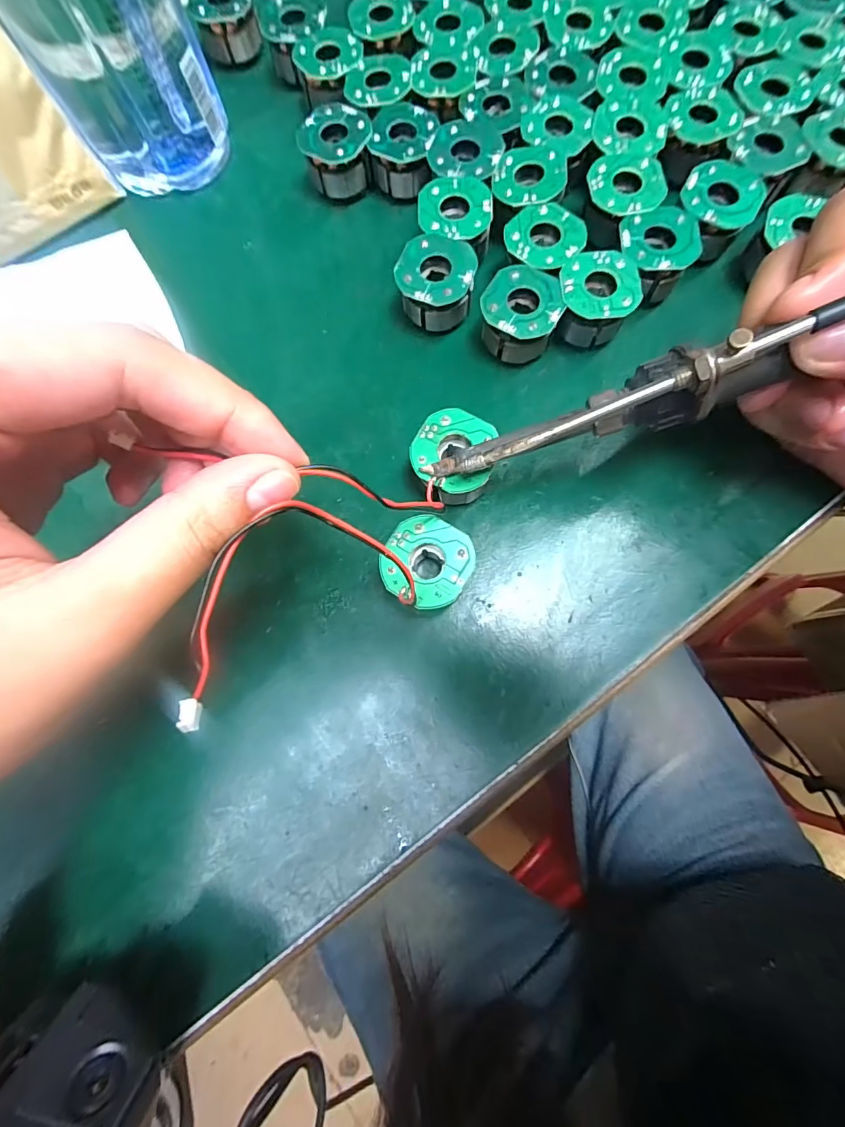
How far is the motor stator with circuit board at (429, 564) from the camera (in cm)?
15.8
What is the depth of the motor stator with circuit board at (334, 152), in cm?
20.1
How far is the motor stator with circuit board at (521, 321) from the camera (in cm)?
18.0
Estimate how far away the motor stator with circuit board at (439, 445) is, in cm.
16.6
